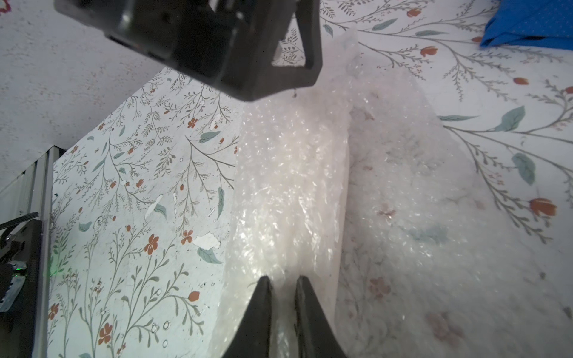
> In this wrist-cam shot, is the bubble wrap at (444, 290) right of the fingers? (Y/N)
Y
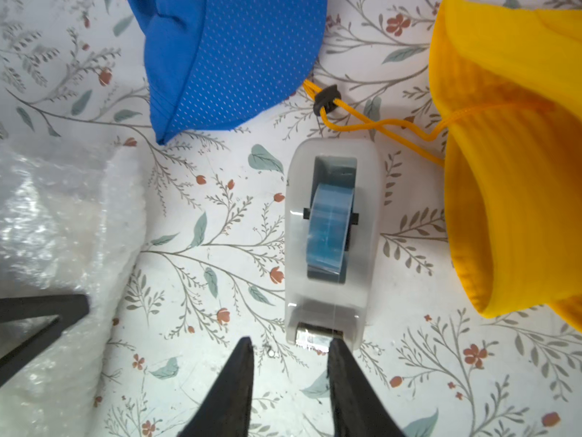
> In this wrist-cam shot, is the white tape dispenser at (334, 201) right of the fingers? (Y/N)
Y
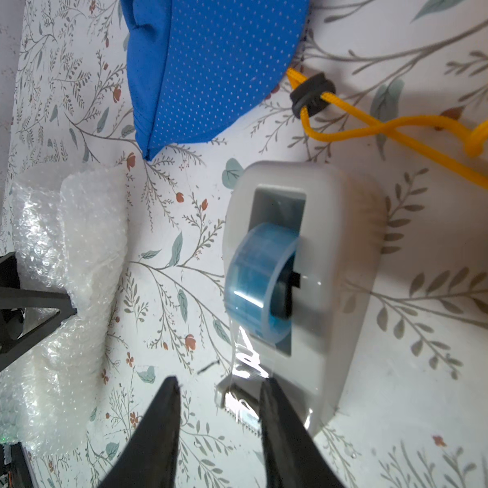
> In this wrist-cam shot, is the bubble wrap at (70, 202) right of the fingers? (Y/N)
N
